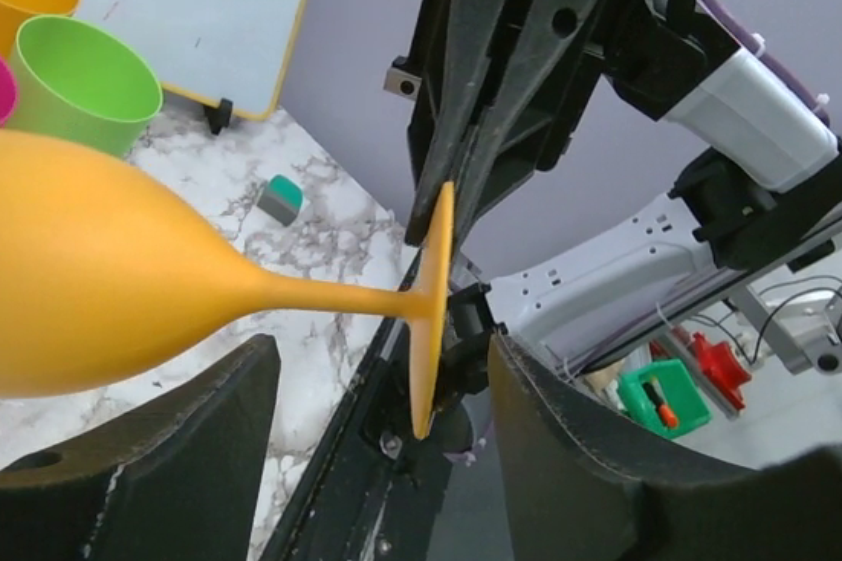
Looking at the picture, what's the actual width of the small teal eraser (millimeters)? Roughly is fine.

46 millimeters

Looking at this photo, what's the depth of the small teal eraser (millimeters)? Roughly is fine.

660 millimeters

